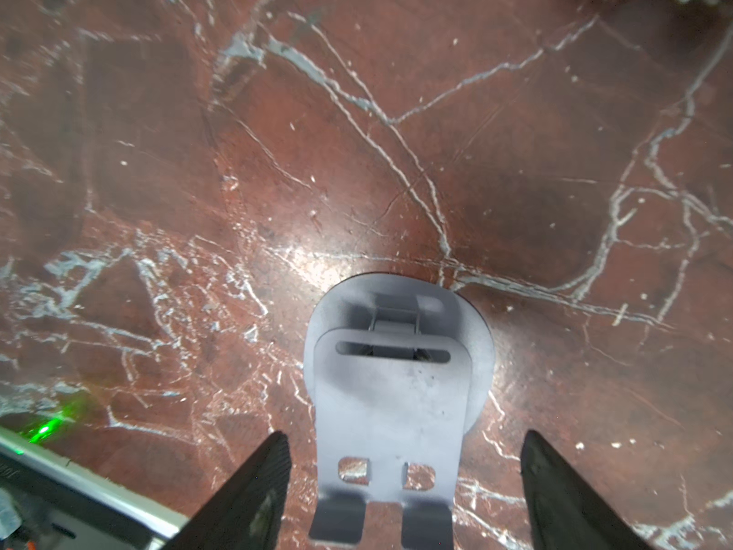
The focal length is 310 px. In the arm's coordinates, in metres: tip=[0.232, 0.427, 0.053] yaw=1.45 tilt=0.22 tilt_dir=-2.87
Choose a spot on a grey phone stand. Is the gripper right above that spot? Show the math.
Grey phone stand: pixel (388, 389)
Going straight down, the gripper lands at: (409, 395)
Gap right in the image ≈ -0.008 m
Gap up in the image ≈ 0.002 m
Image right, in the arm's axes = (cos(yaw), sin(yaw)) = (cos(1.45), sin(1.45)) = (0.121, 0.993)
Image up, in the arm's axes = (-sin(yaw), cos(yaw)) = (-0.993, 0.121)
Move = gap right × image right + gap up × image up = -0.008 × (0.121, 0.993) + 0.002 × (-0.993, 0.121) = (-0.003, -0.008) m
New position = tip + move = (0.232, 0.427) + (-0.003, -0.008) = (0.229, 0.419) m
Length of the move = √((-0.003)² + (-0.008)²) = 0.009 m
Lined up (within 0.02 m)? 0.009 < 0.02, so yes
